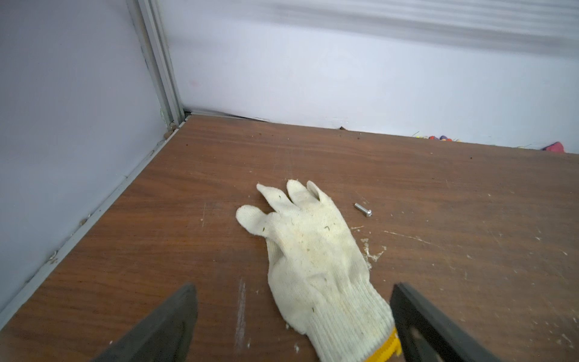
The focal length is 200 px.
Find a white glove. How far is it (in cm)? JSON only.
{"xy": [328, 300], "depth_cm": 18.3}
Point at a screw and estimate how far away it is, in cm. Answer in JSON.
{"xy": [359, 206], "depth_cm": 27.5}
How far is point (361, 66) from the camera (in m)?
0.386
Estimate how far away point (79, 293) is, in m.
0.178
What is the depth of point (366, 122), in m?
0.453
